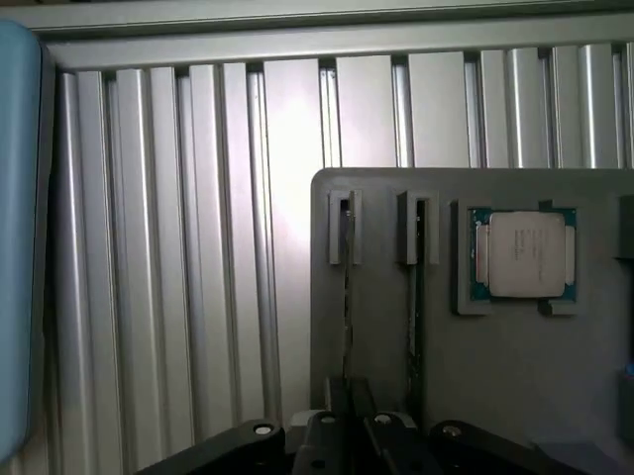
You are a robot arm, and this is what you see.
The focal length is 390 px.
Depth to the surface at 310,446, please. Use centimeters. 9.3 cm.
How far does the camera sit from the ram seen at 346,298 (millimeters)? 201 mm.
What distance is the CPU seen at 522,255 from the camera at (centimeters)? 18.8 cm.
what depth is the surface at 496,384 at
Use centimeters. 20.1 cm.
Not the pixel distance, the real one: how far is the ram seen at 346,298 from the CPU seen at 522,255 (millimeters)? 89 mm.
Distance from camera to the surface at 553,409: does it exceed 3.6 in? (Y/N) Y.
